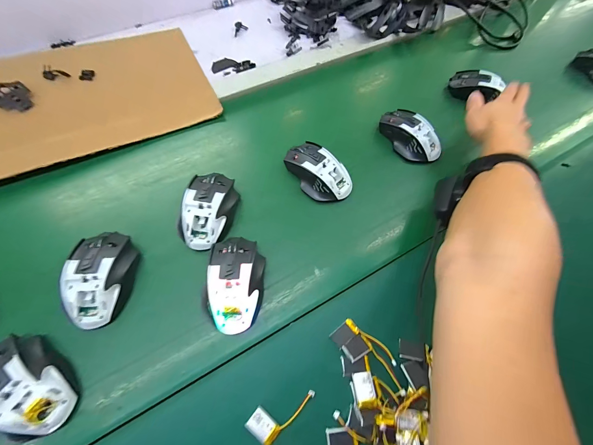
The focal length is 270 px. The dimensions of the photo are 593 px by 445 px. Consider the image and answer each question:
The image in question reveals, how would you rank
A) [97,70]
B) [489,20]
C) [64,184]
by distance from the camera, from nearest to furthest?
[64,184], [97,70], [489,20]

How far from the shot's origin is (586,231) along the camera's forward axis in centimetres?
55.9

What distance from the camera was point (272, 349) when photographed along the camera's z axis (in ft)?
1.05

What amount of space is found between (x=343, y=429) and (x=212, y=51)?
67.7 centimetres

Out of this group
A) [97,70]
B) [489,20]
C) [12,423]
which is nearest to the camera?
[12,423]

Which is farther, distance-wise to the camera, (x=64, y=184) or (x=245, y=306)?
(x=64, y=184)

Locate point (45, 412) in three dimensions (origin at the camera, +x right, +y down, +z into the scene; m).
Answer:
(-0.258, 0.195, 0.274)

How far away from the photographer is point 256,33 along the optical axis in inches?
23.32

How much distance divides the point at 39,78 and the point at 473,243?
2.341ft

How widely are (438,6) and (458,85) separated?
0.833 ft

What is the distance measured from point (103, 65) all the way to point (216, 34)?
0.776ft

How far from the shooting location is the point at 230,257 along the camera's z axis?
33.5 centimetres

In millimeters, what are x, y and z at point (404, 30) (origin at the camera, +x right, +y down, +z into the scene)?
(236, -419, 583)

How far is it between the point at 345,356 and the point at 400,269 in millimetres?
136

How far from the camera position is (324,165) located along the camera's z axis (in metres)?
0.40

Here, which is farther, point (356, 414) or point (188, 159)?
point (188, 159)

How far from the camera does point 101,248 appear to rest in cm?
34.0

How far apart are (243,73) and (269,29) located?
160 millimetres

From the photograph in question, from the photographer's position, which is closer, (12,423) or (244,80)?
(12,423)

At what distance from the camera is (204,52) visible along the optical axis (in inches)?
22.00

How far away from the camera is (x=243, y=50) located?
22.24 inches

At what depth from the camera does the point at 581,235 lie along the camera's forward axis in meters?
0.56

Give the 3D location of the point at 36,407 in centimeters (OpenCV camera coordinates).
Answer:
(-26.4, 18.8, 27.2)
